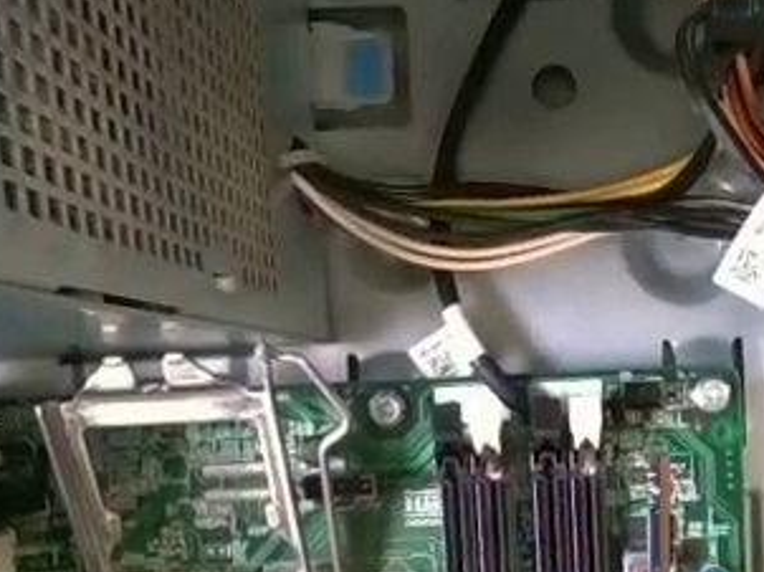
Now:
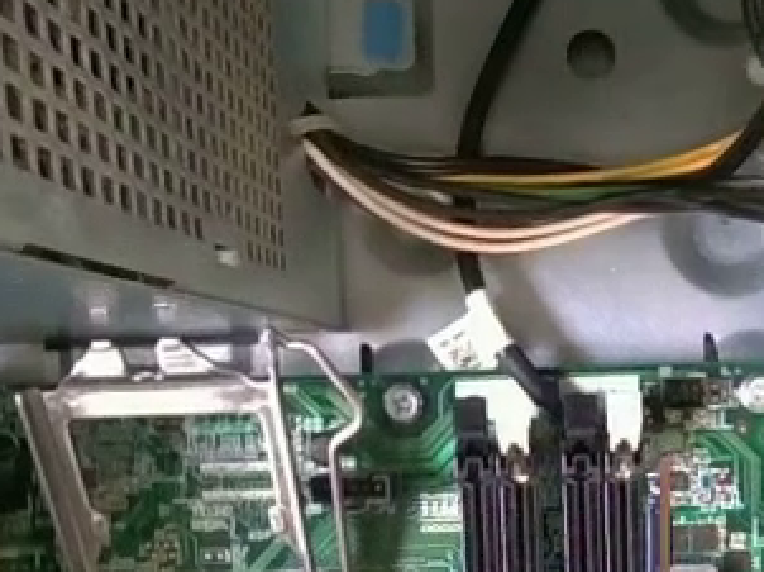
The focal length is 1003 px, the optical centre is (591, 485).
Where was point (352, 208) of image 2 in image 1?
[338, 232]
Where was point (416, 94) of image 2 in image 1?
[394, 126]
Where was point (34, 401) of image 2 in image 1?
[52, 412]
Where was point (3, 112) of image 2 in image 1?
[42, 179]
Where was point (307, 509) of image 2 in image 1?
[300, 507]
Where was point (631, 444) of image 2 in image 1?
[593, 443]
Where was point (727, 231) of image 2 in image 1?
[681, 247]
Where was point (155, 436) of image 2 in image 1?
[161, 442]
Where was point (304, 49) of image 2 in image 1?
[292, 87]
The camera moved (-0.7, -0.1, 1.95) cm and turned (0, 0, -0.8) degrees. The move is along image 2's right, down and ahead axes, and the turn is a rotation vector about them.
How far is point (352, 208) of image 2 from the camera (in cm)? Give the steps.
Match in image 1: (338, 232)
Lens distortion: small
With the camera's turn undone = (338, 232) rotated by (0, 0, 0.8) degrees = (342, 228)
Disparity in y = 228 - 208 = 20 px
Pixels from centre = 228 - 485 = -257 px
Depth = (focal length * move down - pixels from centre * move ahead) / disparity = (1003 * (-0.1) - (-257) * 1.95) / 20 = (-100.3 - (-501.15)) / 20 = 400.85 / 20 = 20.0 cm
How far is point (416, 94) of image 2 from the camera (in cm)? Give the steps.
Match in image 1: (394, 126)
Lens distortion: small
With the camera's turn undone = (394, 126) rotated by (0, 0, 0.8) degrees = (399, 123)
Disparity in y = 123 - 94 = 29 px
Pixels from centre = 123 - 485 = -362 px
Depth = (focal length * move down - pixels from centre * move ahead) / disparity = (1003 * (-0.1) - (-362) * 1.95) / 29 = (-100.3 - (-705.9)) / 29 = 605.6 / 29 = 20.9 cm
